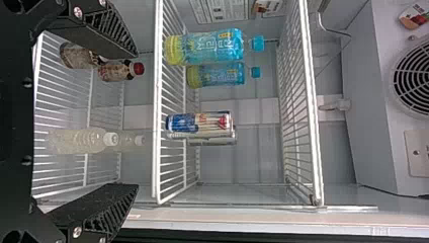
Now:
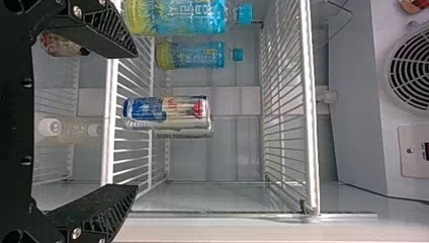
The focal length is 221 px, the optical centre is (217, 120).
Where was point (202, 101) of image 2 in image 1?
[226, 115]
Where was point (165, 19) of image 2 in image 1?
[195, 53]
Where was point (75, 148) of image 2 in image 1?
[122, 155]
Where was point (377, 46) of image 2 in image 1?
[382, 59]
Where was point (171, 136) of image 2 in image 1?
[201, 144]
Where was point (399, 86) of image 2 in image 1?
[402, 94]
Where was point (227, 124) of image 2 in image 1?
[249, 132]
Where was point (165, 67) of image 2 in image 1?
[195, 86]
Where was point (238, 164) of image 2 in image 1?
[260, 168]
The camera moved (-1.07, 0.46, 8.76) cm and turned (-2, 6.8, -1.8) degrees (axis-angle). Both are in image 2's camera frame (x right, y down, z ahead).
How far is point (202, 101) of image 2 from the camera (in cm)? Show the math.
Same point in image 1: (226, 115)
Lens distortion: small
Corrected for the turn = (226, 115) rotated by (2, -6.8, 1.8) degrees = (200, 107)
Disparity in y = 107 - 101 = 6 px, too small to triangulate
Depth ≈ 34.9 cm
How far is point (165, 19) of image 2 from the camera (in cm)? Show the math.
Same point in image 1: (195, 53)
Lens distortion: small
Corrected for the turn = (195, 53) rotated by (2, -6.8, 1.8) degrees = (170, 42)
Disparity in y = 42 - 19 = 23 px
Pixels from centre = 42 - 120 = -78 px
Depth = (focal length * move down - pixels from centre * move ahead) / disparity = (221 * 0.46 - (-78) * 8.76) / 23 = (101.66 - (-683.28)) / 23 = 784.94 / 23 = 34.1 cm
